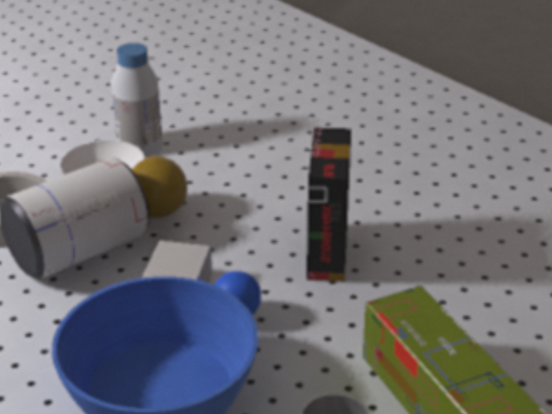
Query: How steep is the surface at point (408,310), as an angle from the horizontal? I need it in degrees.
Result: About 0°
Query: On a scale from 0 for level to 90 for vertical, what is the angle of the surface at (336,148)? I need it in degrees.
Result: About 0°
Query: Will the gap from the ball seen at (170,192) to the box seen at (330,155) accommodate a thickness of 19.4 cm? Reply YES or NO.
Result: NO
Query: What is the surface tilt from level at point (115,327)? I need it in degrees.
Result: About 67°
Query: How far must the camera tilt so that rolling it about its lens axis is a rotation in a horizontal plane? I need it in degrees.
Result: About 57°
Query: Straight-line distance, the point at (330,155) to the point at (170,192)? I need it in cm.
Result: About 16.1 cm
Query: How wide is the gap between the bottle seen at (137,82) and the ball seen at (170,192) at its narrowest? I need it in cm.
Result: About 7.4 cm
